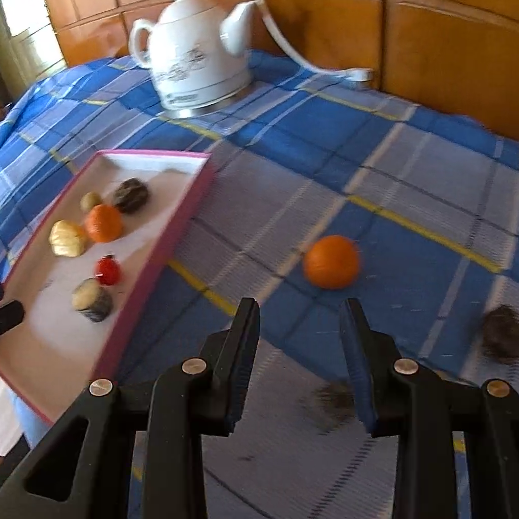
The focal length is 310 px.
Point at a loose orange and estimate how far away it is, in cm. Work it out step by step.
Pixel: (330, 262)
Edge pixels: (301, 262), (360, 262)
Apparent size = 360 - 301 = 59 px
Real size ≈ 4.4 cm
Depth = focal length * real size / apparent size = 310 * 4.4 / 59 = 23.1 cm
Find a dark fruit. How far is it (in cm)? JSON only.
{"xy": [503, 334], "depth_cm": 18.1}
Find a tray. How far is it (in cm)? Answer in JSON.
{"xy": [183, 213], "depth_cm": 28.1}
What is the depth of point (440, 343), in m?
0.210
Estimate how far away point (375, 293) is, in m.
0.241
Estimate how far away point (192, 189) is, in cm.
28.9
